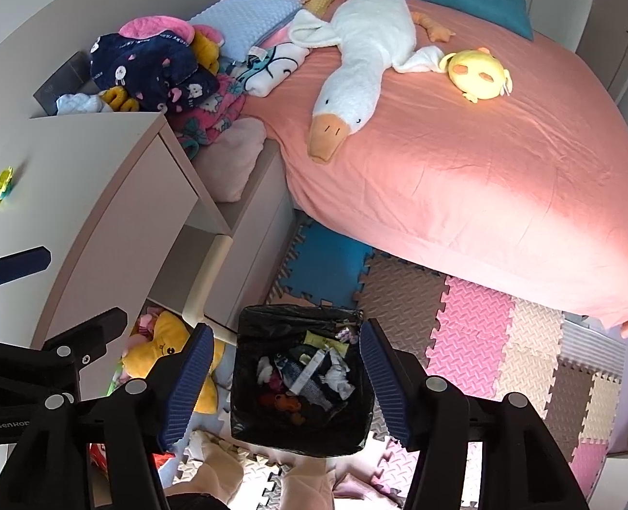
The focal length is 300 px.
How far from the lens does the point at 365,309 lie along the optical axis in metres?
0.946

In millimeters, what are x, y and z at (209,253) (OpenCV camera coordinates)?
(-212, -2, 579)

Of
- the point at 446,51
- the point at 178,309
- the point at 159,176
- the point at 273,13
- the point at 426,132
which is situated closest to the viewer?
the point at 159,176

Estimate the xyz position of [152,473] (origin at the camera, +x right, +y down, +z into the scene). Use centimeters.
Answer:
(-3.5, 5.0, 4.5)

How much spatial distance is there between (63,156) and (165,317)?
2.202ft

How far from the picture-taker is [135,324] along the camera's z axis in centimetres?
87.8

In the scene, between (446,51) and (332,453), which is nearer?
(332,453)

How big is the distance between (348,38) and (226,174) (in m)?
0.531

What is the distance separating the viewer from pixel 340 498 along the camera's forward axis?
0.652 meters

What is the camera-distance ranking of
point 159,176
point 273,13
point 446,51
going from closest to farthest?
point 159,176, point 273,13, point 446,51

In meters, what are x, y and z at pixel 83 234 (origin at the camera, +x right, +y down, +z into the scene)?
(-0.247, -0.021, 0.248)

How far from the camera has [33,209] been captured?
0.863 feet

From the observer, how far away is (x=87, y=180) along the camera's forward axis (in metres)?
0.270

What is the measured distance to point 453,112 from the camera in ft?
2.219

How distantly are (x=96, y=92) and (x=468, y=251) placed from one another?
1.137 m

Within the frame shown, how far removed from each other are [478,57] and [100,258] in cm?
100.3

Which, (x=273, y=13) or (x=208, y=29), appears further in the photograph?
(x=273, y=13)

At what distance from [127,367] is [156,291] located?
1.465 feet

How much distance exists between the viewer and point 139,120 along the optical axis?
0.303 m

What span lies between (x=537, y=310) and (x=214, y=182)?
118.6 centimetres

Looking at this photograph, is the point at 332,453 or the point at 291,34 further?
the point at 291,34

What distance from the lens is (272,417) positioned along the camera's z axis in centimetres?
76.2

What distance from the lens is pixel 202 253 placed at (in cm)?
58.2
